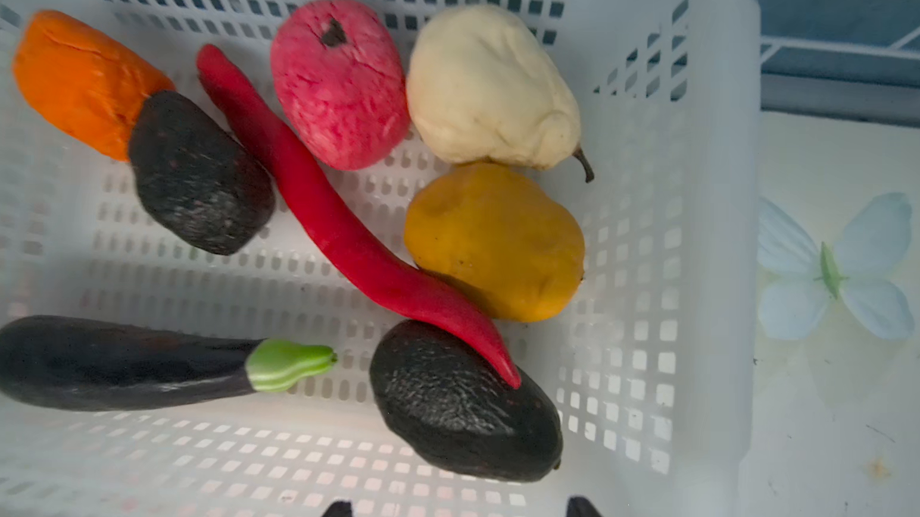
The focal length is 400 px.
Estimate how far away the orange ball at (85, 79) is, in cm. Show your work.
Actual span ≈ 4.9 cm
Opposite edges: (56, 127), (112, 39)
Span in the image = sqrt((112 - 56)^2 + (127 - 39)^2) = 104 px
Depth = focal length * actual span / span in the image = 400 * 4.9 / 104 = 18.8 cm
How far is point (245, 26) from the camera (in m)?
0.223
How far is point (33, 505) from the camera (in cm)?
14.7
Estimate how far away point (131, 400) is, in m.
0.192
